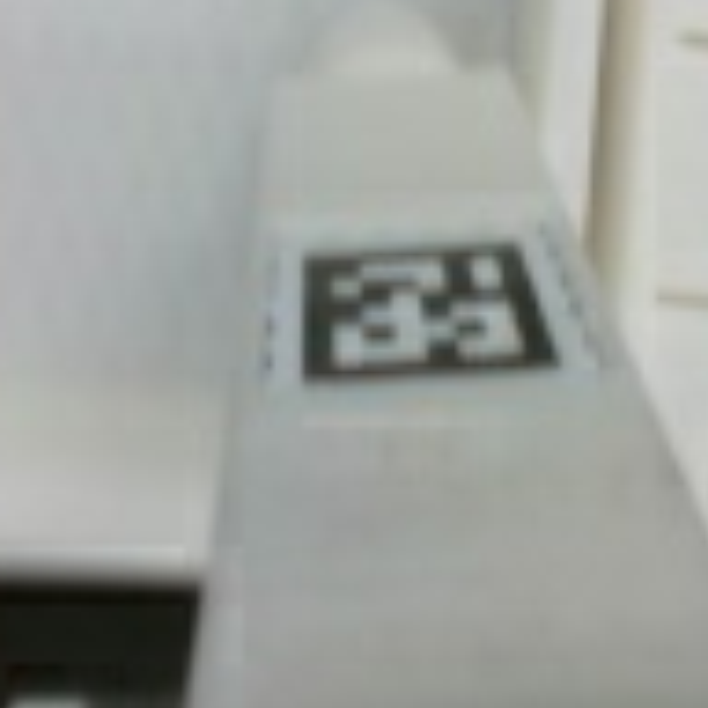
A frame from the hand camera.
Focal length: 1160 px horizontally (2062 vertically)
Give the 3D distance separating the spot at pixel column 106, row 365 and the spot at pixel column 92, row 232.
About 12 mm.
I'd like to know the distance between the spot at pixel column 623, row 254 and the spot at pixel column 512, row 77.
Around 25 mm.
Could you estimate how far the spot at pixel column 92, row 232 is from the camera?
Maybe 178 mm.
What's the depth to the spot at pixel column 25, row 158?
I'd say 176 mm.
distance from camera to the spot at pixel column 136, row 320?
It's roughly 181 mm from the lens.
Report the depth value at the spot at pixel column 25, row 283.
The spot at pixel column 25, row 283 sits about 179 mm away.
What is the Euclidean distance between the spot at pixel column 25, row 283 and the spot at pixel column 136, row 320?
It comes to 17 mm.
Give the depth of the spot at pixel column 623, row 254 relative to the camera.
Approximately 156 mm.
